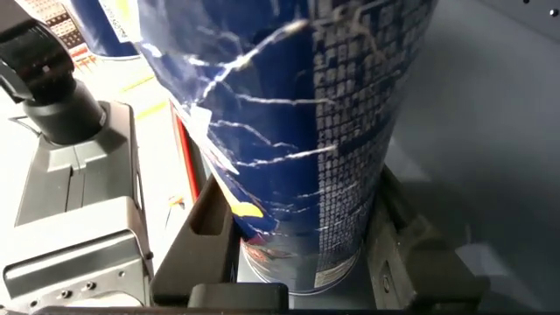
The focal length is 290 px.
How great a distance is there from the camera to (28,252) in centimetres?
33.7

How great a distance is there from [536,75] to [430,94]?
7.3cm

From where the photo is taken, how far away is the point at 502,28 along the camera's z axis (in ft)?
0.78

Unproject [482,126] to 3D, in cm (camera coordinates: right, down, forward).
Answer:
(13.5, -2.0, 18.8)

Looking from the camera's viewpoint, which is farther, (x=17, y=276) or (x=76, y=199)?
(x=76, y=199)

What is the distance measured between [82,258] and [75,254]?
1.2cm

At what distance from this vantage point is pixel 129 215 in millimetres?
354

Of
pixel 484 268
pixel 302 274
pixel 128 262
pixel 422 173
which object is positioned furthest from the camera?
pixel 128 262

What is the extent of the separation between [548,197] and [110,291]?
0.38 meters

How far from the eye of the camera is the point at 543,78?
0.20m

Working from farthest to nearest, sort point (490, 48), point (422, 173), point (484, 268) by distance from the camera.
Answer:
point (490, 48), point (422, 173), point (484, 268)

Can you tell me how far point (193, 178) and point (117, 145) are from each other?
30.0cm

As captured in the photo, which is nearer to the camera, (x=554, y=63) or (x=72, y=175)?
(x=554, y=63)

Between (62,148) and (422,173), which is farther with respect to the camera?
(62,148)

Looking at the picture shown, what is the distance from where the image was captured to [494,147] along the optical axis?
0.18 metres

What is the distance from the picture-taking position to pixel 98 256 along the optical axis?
0.32 m

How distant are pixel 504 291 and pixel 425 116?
11.3 cm

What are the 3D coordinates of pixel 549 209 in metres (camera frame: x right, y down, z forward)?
(0.146, 0.028, 0.153)

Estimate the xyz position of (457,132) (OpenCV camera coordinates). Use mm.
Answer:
(119, -16, 189)

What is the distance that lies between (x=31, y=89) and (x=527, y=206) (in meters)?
0.49

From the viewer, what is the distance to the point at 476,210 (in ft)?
0.52

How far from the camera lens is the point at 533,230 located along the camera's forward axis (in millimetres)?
149

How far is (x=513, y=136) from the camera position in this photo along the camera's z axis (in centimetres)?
17.9
